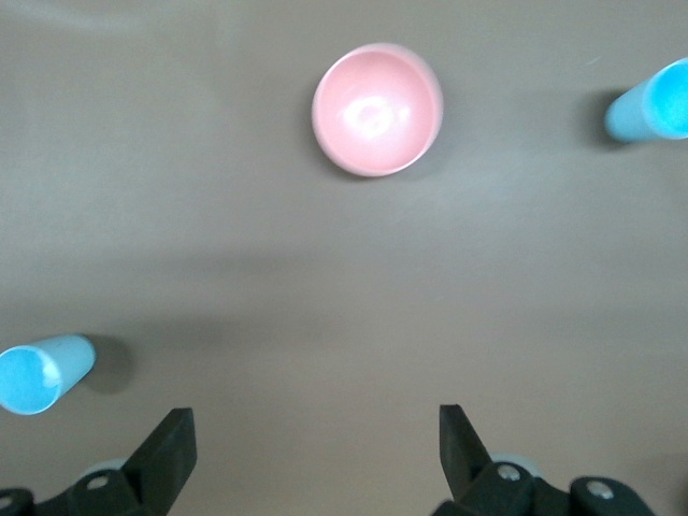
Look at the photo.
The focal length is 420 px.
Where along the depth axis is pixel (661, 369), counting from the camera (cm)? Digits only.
53.0
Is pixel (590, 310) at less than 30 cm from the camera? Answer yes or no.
no
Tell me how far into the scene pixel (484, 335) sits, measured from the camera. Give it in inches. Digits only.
20.6
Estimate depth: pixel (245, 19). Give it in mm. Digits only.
479
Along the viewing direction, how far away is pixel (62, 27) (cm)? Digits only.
47.9
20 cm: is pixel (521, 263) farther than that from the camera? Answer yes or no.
yes
